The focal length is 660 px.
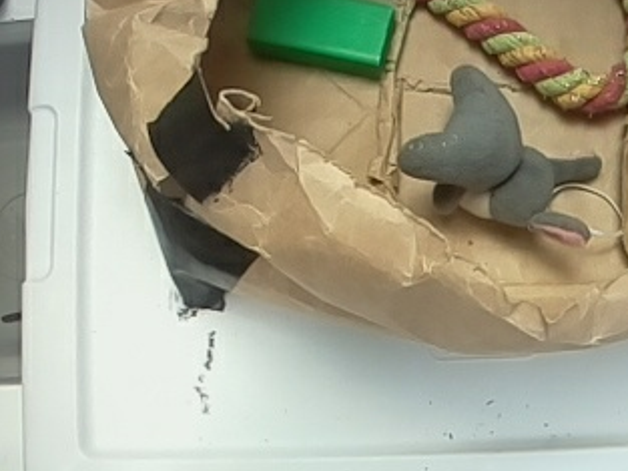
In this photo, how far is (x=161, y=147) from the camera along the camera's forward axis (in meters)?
0.194

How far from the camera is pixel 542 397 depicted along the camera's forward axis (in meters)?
0.272

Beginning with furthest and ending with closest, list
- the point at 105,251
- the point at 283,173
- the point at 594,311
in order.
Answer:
the point at 105,251 → the point at 283,173 → the point at 594,311

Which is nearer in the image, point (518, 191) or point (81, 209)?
point (518, 191)

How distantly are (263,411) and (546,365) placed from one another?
126 mm

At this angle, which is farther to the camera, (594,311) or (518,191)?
(518,191)

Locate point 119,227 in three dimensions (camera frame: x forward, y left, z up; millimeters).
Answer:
(319, 90, 4)

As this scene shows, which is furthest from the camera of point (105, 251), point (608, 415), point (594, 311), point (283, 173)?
point (105, 251)

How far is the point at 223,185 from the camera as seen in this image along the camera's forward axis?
0.190 metres

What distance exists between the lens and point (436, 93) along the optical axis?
31.1 centimetres

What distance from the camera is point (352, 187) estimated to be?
0.582 ft

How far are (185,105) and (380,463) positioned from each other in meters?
0.170

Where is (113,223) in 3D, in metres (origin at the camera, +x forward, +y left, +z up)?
(0.320, 0.092, 0.006)

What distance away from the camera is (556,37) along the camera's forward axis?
308 millimetres

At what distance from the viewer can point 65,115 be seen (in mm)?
335

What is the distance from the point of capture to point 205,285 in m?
0.293

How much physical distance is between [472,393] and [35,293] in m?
0.204

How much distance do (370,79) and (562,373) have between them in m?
0.160

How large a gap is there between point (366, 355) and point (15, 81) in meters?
0.227

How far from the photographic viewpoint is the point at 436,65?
31.5 cm

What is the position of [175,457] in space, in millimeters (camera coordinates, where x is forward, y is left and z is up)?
(290, 62, -97)

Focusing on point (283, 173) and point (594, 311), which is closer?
point (594, 311)

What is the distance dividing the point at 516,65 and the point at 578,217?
0.073 meters
